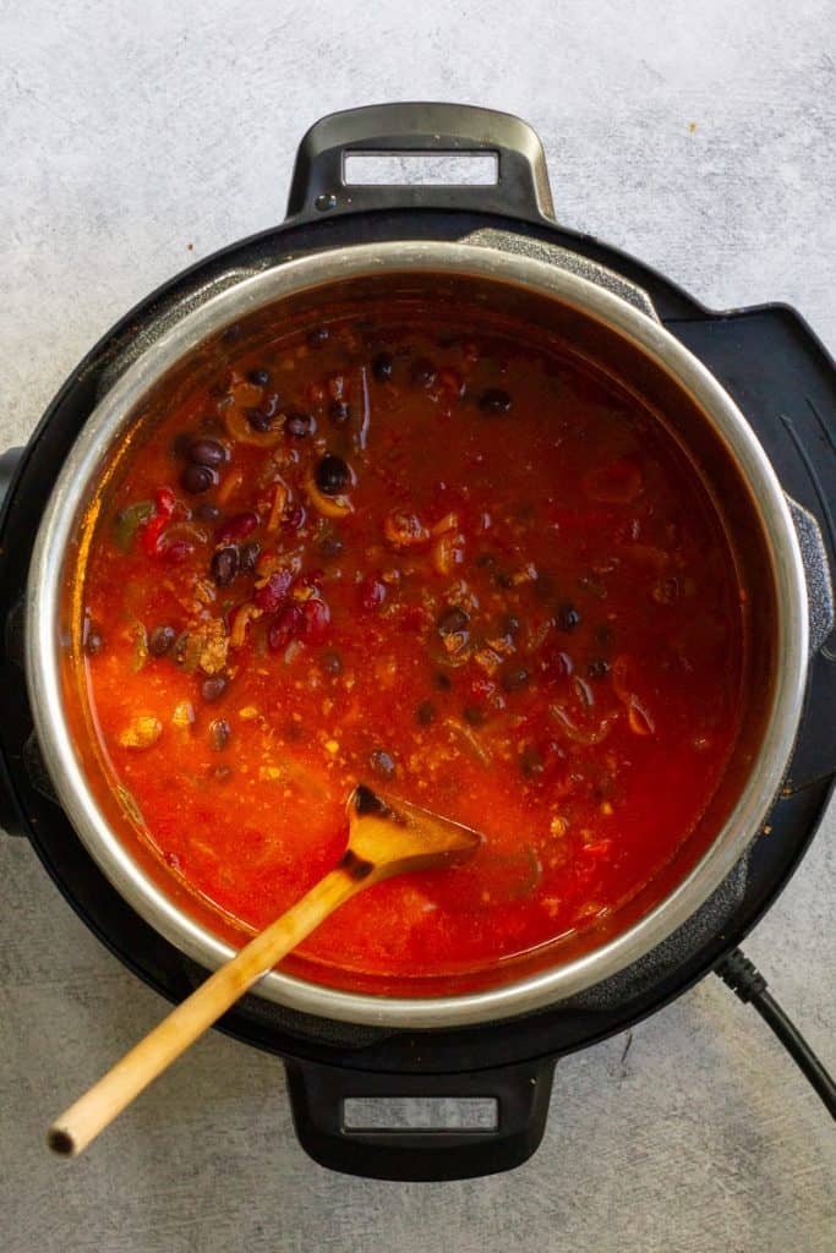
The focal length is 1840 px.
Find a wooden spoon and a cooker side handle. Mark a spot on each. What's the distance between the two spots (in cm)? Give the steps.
Wooden spoon: pixel (360, 869), depth ≈ 58.9 cm
Cooker side handle: pixel (413, 1141), depth ≈ 61.8 cm
Offset in the image plane ≈ 9.7 cm
Depth offset = 61.8 − 58.9 = 2.9 cm
Straight-line distance = √(offset in the image plane² + depth offset²) = √(9.7² + 2.9²) = 10.1 cm
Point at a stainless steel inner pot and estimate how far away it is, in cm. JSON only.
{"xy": [596, 338], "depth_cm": 60.8}
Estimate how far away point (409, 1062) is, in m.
0.609
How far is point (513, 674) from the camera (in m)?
0.635
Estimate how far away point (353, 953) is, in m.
0.617
